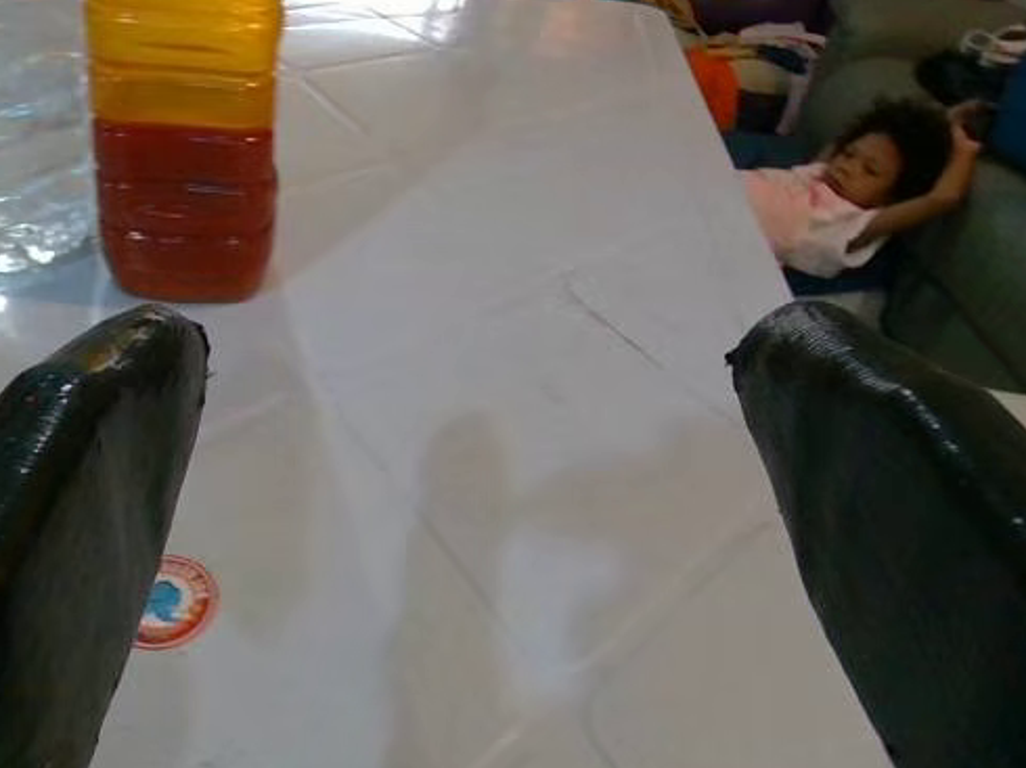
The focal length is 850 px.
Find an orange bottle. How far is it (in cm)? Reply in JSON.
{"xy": [179, 34], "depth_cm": 23.2}
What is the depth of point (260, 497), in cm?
21.3
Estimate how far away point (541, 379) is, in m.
0.269
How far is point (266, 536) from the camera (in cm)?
20.3
